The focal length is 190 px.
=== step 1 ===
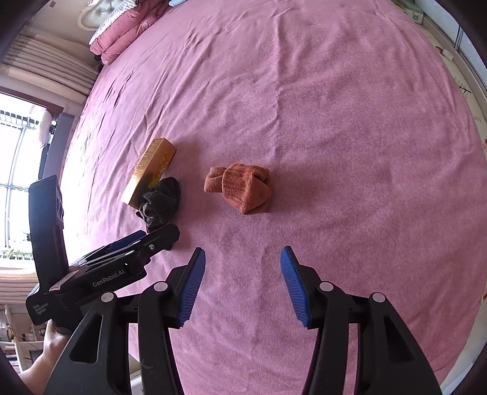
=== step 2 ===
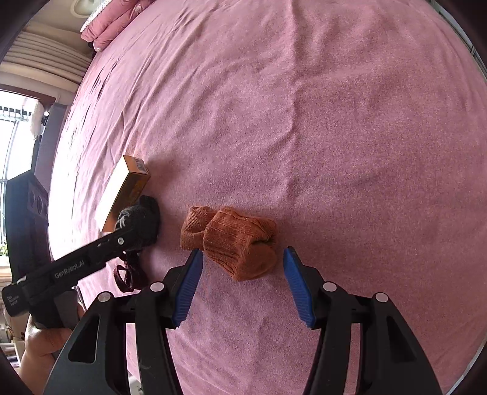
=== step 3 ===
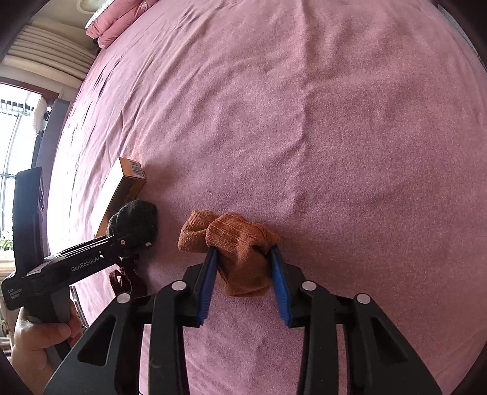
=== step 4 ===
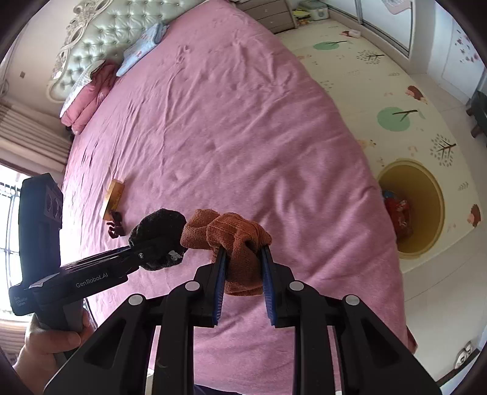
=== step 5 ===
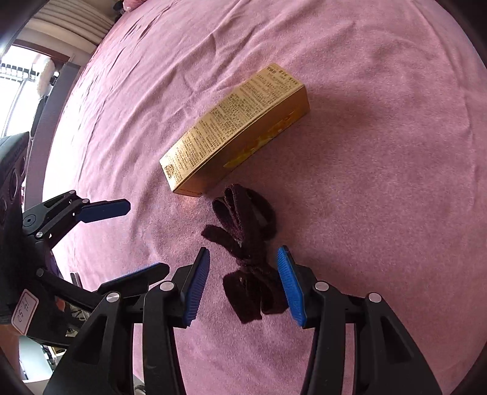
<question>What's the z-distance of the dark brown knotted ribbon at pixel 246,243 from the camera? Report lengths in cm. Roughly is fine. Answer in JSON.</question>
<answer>{"estimate_cm": 13}</answer>
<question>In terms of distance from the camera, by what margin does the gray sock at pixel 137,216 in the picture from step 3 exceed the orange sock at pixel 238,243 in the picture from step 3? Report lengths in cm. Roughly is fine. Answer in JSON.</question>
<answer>{"estimate_cm": 7}</answer>
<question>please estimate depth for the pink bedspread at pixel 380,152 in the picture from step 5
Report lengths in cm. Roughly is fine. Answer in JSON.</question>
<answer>{"estimate_cm": 11}</answer>
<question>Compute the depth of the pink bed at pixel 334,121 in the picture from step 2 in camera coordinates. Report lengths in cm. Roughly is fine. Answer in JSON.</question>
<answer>{"estimate_cm": 13}</answer>
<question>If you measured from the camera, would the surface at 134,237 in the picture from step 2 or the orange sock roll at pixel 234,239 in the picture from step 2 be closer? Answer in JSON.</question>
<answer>{"estimate": "orange sock roll at pixel 234,239 in the picture from step 2"}</answer>
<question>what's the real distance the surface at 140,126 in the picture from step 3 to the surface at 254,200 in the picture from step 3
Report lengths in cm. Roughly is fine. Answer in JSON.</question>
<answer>{"estimate_cm": 22}</answer>
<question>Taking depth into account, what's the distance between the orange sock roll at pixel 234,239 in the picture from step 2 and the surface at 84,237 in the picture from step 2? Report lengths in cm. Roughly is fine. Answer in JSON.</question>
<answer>{"estimate_cm": 45}</answer>
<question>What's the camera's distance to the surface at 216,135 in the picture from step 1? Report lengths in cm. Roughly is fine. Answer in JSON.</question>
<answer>{"estimate_cm": 26}</answer>
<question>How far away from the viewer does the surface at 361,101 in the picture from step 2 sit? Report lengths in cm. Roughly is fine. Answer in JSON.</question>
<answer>{"estimate_cm": 12}</answer>
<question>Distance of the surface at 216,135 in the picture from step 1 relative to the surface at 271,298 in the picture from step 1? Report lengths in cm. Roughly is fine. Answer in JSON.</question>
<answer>{"estimate_cm": 23}</answer>
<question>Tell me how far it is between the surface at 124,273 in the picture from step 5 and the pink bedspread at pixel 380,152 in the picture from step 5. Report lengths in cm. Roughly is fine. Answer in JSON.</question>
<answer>{"estimate_cm": 31}</answer>
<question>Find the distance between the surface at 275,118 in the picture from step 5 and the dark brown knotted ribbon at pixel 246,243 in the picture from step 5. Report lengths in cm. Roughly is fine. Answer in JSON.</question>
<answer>{"estimate_cm": 9}</answer>
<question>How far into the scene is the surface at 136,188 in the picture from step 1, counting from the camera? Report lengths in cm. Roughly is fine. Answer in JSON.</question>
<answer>{"estimate_cm": 26}</answer>
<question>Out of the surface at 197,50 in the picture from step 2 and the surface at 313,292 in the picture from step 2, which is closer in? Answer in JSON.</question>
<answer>{"estimate": "surface at 313,292 in the picture from step 2"}</answer>
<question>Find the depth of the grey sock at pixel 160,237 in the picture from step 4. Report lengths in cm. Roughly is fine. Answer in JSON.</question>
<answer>{"estimate_cm": 17}</answer>
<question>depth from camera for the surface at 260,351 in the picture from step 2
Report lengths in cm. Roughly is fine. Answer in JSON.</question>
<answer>{"estimate_cm": 14}</answer>
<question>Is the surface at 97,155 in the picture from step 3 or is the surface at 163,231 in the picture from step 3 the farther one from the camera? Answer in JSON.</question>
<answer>{"estimate": "surface at 97,155 in the picture from step 3"}</answer>
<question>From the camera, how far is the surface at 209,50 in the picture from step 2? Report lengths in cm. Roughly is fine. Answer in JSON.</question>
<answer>{"estimate_cm": 20}</answer>
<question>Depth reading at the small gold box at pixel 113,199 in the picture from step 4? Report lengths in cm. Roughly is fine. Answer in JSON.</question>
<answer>{"estimate_cm": 45}</answer>
